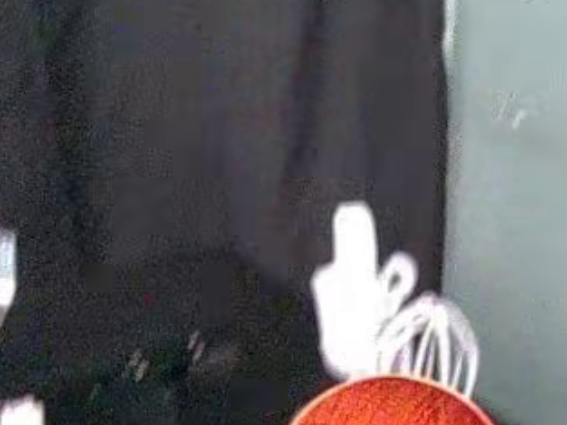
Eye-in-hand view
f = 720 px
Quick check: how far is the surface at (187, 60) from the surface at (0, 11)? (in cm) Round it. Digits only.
20
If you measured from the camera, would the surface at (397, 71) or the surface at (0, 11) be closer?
surface at (0, 11)
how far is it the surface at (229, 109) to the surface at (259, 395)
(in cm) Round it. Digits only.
37
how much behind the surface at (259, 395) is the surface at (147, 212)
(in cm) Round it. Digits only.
23
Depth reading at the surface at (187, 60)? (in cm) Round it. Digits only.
83
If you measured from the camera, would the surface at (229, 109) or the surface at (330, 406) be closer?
surface at (330, 406)
